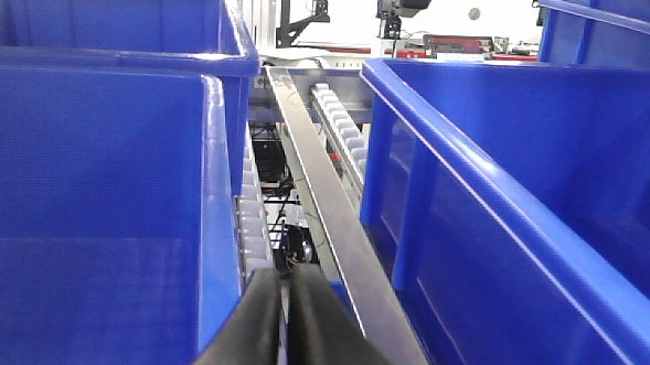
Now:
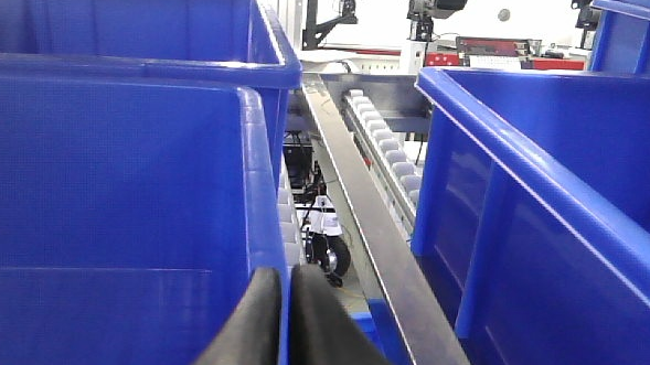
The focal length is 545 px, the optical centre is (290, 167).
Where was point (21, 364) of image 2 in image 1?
[13, 316]
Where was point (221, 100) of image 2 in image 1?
[187, 86]
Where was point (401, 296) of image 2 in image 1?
[348, 257]
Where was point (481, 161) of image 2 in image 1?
[411, 137]
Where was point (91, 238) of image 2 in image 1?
[72, 211]
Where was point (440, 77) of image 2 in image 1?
[380, 67]
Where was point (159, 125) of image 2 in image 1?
[133, 109]
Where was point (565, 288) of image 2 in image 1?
[467, 234]
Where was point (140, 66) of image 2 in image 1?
[115, 57]
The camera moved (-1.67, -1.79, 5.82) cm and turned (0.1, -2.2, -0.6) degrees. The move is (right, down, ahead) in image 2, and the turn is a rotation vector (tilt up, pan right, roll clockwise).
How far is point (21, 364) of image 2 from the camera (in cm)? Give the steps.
Same point in image 1: (13, 316)
Lens distortion: small
Corrected for the turn = (13, 316) rotated by (-0.1, 2.2, 0.6) degrees = (37, 312)
Parallax in y = 312 − 364 = -52 px
Pixels from centre = 312 − 167 = 145 px
Depth = (focal length × move down − pixels from centre × move ahead) ÷ parallax = (545 × (-1.79) − 145 × 5.82) ÷ (-52) = (-975.55 − 843.9) ÷ (-52) = -1819.45 ÷ (-52) = 35.0 cm
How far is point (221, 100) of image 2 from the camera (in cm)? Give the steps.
Same point in image 1: (187, 86)
Lens distortion: small
Corrected for the turn = (187, 86) rotated by (-0.1, 2.2, 0.6) degrees = (209, 87)
Parallax in y = 87 − 100 = -13 px
Pixels from centre = 87 − 167 = -80 px
Depth = (focal length × move down − pixels from centre × move ahead) ÷ parallax = (545 × (-1.79) − (-80) × 5.82) ÷ (-13) = (-975.55 − (-465.6)) ÷ (-13) = -509.95 ÷ (-13) = 39.2 cm
